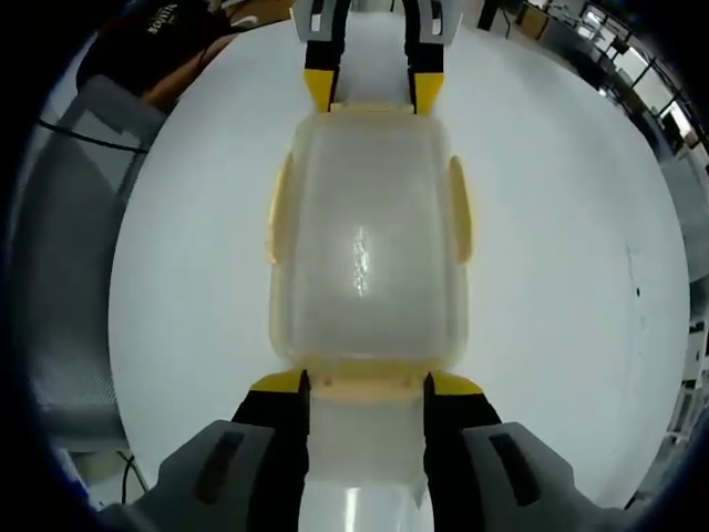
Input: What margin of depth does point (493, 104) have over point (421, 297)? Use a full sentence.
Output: The front-to-back separation from point (421, 297) back to point (493, 104) is 35 millimeters.
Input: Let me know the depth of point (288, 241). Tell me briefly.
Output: The range from the camera to point (288, 241) is 133 millimeters.
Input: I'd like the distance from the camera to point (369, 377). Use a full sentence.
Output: In this image, the depth of point (369, 377) is roughly 115 millimeters.
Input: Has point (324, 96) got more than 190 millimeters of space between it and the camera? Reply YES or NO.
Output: NO.
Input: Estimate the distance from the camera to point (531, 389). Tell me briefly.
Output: The scene depth at point (531, 389) is 116 millimeters.
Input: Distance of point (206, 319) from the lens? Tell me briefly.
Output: Along the camera's viewing axis, point (206, 319) is 128 millimeters out.
